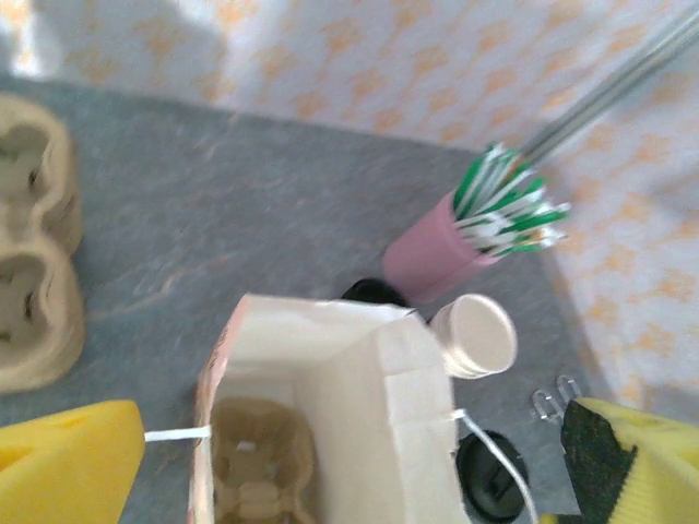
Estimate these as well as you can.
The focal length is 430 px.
jaw tip to the brown cup carrier at (42, 319) distance (cm): 31.1
finger-to-black lid at (488, 486) gap (cm): 39.6
